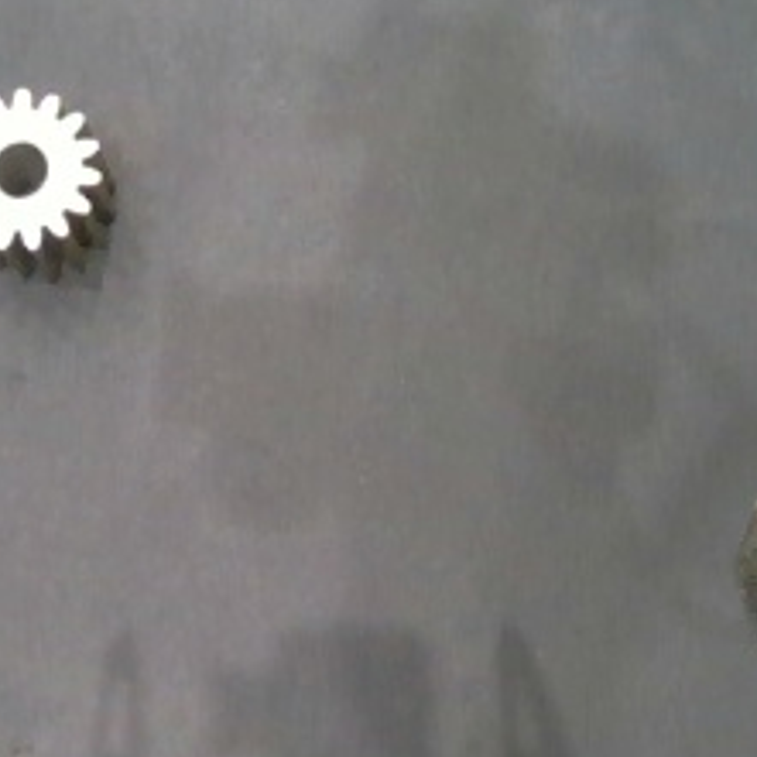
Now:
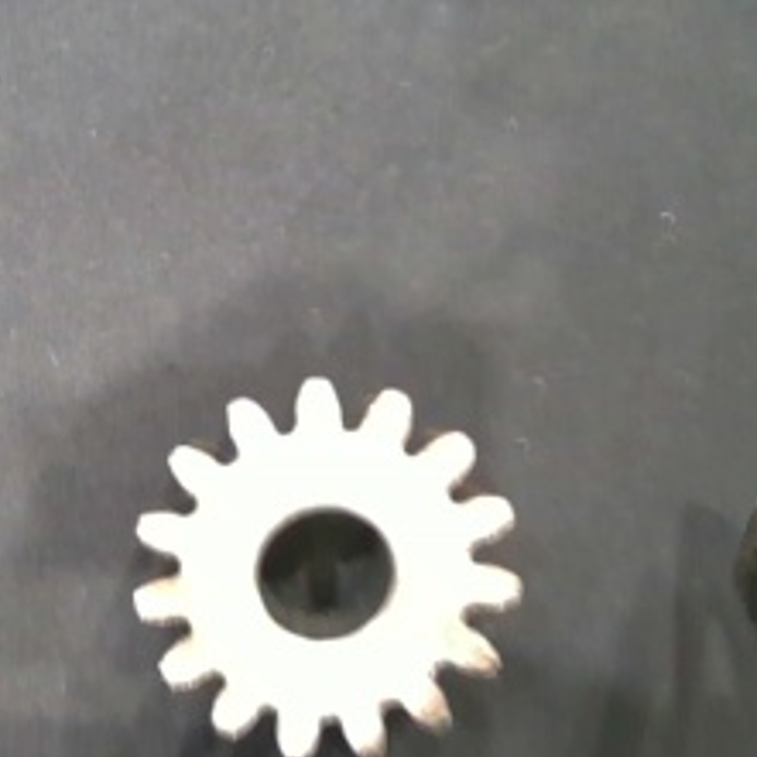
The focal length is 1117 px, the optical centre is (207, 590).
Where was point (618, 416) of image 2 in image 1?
[150, 98]
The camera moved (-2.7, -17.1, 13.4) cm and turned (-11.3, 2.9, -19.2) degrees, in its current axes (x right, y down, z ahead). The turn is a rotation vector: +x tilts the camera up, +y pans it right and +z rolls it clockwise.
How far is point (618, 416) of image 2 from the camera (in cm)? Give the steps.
In image 1: (150, 98)
Lens distortion: small
With the camera's turn undone = (150, 98) rotated by (11.3, -2.9, 19.2) degrees = (308, -190)
Disparity in y = -190 − 416 = -606 px
Pixels from centre = -190 − 590 = -780 px
Depth = (focal length × move down − pixels from centre × move ahead) ÷ disparity = (1117 × (-17.1) − (-780) × 13.4) ÷ (-606) = (-19100.7 − (-10452)) ÷ (-606) = -8648.7 ÷ (-606) = 14.3 cm
